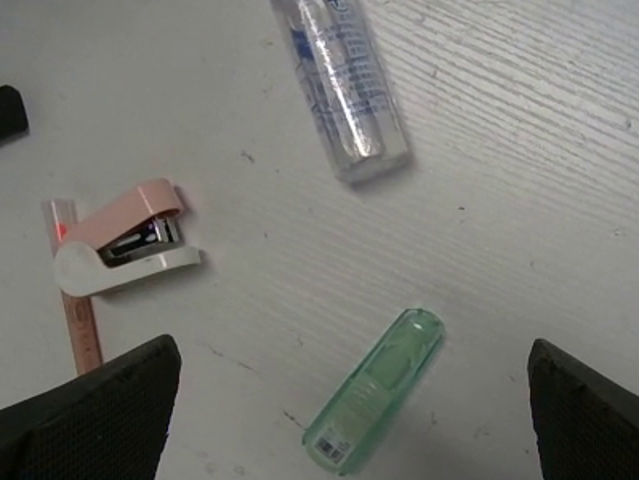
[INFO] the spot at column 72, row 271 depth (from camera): 29.9 cm.
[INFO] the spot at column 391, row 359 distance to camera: 26.6 cm.
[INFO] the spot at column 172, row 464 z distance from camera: 31.6 cm.
